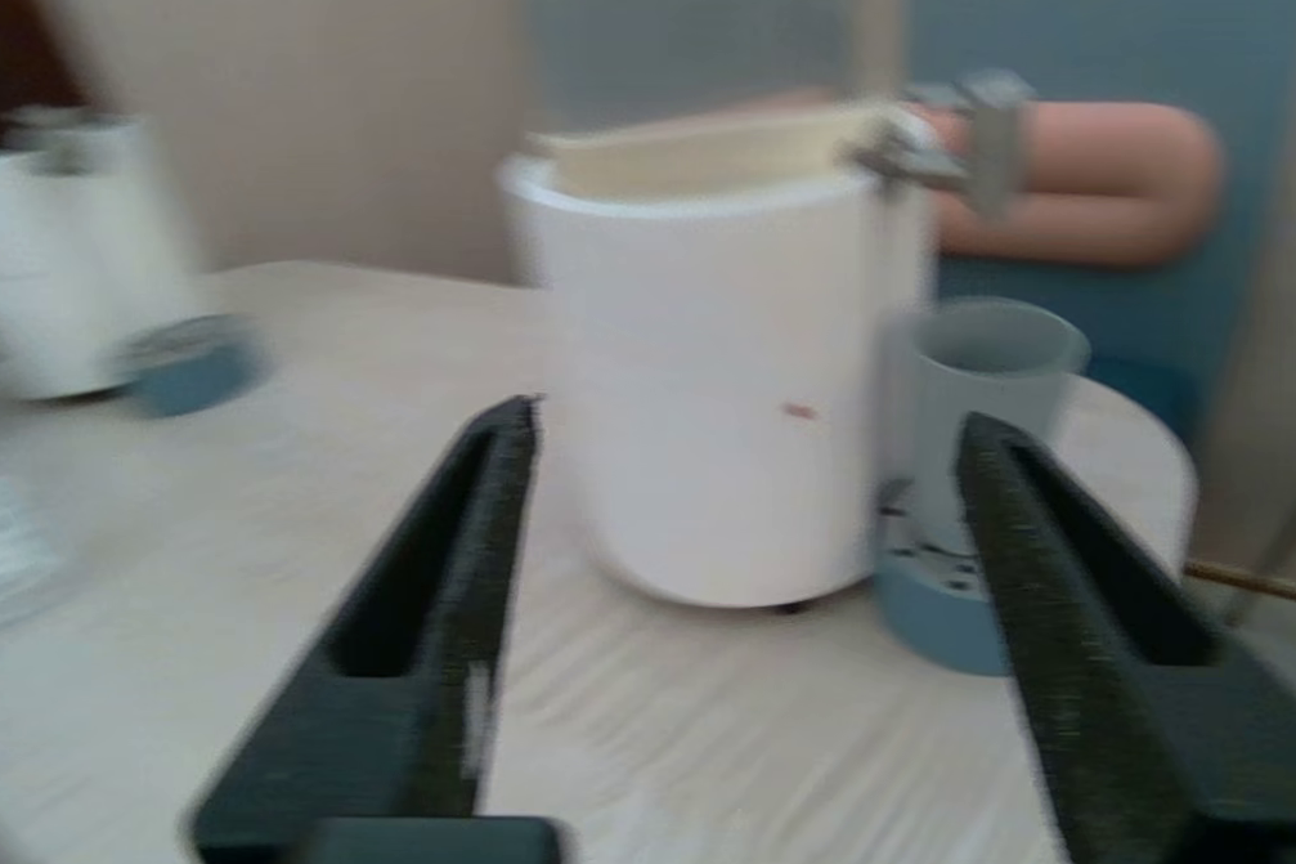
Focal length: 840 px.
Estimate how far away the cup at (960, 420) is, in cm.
43.3
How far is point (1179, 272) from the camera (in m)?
1.185
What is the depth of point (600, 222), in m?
0.398
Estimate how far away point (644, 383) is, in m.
0.436
